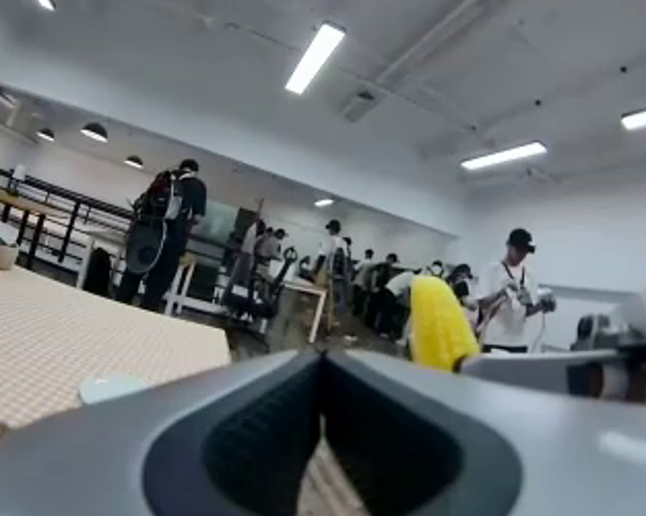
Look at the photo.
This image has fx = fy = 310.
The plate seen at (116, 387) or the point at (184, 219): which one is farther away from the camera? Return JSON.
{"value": "point at (184, 219)"}
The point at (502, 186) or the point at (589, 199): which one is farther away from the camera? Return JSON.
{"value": "point at (502, 186)"}
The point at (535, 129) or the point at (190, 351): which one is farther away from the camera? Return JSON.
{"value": "point at (535, 129)"}
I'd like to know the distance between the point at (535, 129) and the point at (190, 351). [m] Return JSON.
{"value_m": 4.44}
